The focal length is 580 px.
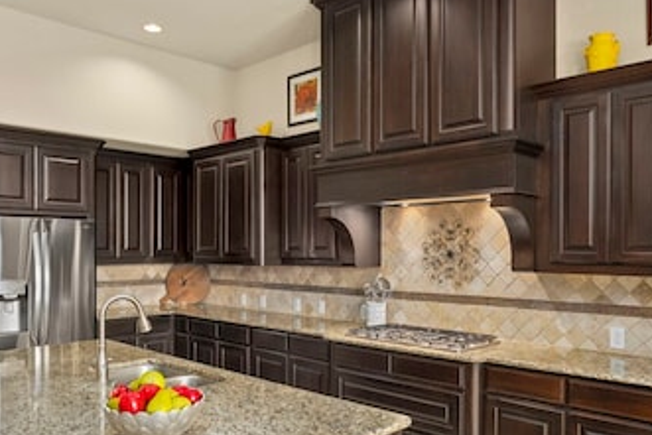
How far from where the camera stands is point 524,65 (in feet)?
10.1

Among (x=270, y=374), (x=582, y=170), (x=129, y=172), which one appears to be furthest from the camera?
(x=129, y=172)

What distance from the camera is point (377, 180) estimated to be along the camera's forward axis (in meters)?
3.58

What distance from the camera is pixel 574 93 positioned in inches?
118

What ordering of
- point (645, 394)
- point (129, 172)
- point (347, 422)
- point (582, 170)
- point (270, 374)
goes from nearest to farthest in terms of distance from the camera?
1. point (347, 422)
2. point (645, 394)
3. point (582, 170)
4. point (270, 374)
5. point (129, 172)

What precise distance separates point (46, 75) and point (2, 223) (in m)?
1.18

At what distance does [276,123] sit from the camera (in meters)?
5.20

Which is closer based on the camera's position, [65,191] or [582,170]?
[582,170]

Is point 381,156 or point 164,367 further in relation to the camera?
point 381,156

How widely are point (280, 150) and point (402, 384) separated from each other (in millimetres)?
2215

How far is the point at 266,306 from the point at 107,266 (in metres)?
1.49

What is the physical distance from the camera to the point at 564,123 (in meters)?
3.04

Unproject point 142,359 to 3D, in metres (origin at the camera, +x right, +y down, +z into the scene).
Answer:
(-0.93, 0.72, 2.87)

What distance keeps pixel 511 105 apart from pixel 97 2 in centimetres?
295

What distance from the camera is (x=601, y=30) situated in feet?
10.6

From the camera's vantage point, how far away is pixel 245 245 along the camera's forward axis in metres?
4.75

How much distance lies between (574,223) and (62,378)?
8.50 ft

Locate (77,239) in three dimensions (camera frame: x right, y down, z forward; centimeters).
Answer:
(-191, 17, 438)

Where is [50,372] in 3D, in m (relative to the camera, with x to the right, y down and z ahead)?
(-1.28, 0.73, 2.62)

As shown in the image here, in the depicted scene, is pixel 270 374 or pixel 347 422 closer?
pixel 347 422

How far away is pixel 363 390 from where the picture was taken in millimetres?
3531

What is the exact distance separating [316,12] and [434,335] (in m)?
2.46

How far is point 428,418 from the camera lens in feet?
10.4
